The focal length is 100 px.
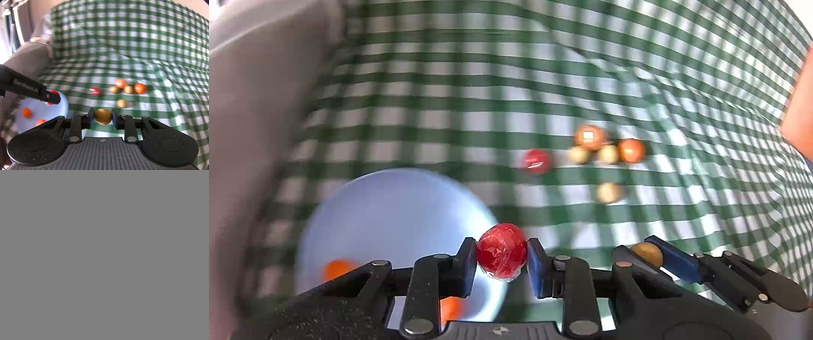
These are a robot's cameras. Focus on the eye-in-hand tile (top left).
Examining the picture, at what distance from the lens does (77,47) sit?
530 millimetres

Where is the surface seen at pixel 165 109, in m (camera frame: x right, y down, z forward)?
(0.197, 0.069, 0.264)

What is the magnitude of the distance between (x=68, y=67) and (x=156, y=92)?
0.424 meters

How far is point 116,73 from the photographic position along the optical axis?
403 millimetres

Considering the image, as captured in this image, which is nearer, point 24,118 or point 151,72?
point 24,118

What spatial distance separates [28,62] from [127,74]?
1.491ft

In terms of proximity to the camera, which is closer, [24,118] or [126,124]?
[126,124]

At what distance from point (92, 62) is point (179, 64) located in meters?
0.499

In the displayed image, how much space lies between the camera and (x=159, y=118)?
243 mm

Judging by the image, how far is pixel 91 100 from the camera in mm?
312

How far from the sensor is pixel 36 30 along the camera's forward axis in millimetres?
505

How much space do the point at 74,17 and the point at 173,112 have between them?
0.668 metres

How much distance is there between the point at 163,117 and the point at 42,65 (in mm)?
575

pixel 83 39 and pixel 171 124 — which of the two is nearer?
pixel 171 124

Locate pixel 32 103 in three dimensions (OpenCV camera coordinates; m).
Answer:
(-0.258, 0.056, 0.283)

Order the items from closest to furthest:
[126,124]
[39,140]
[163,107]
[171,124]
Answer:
1. [39,140]
2. [126,124]
3. [171,124]
4. [163,107]

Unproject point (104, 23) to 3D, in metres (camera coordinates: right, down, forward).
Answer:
(0.001, -0.353, 0.454)

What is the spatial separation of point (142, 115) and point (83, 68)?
0.337 meters

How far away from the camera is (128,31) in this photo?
456 millimetres

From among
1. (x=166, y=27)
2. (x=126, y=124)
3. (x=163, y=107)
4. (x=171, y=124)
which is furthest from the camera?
(x=166, y=27)

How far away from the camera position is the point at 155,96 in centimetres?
30.4

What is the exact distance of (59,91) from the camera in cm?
34.7

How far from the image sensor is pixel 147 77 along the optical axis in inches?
15.14
